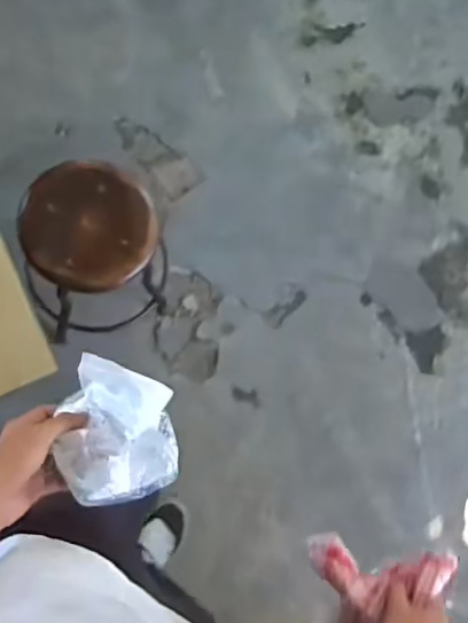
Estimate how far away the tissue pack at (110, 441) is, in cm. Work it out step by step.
Edge pixels: (91, 353), (91, 507)
Physical span ≈ 15.1 cm
Span in pixels = 507 − 353 = 154 px
Focal length ≈ 650 px
Depth = focal length × physical span / span in pixels = 650 × 15.1 / 154 = 63.7 cm
